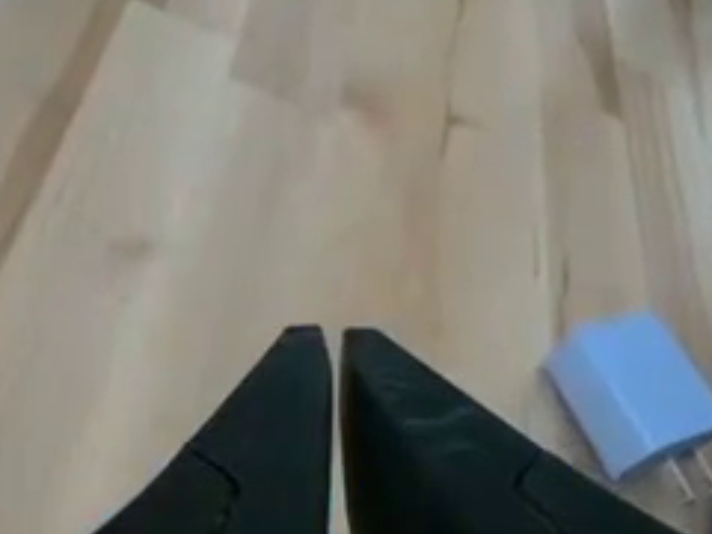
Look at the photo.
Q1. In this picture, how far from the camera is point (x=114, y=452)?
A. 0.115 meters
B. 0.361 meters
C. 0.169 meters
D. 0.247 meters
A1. D

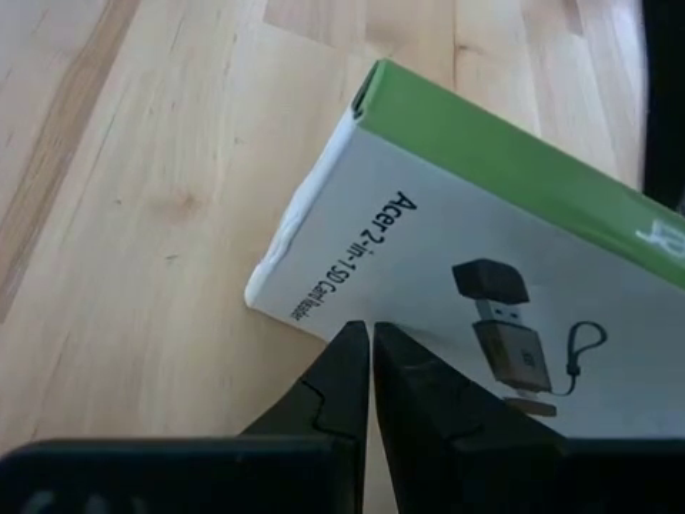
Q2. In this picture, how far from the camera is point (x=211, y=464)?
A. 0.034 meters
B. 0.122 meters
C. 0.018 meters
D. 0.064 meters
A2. A

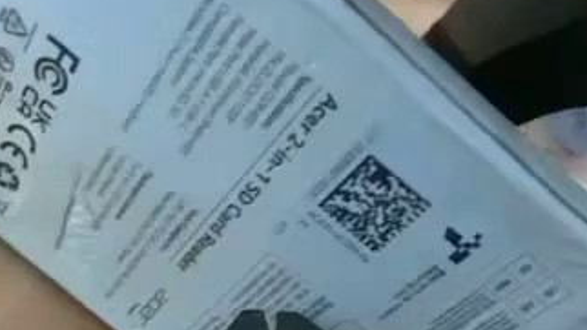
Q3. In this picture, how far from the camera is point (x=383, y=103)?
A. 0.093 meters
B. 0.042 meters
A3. A

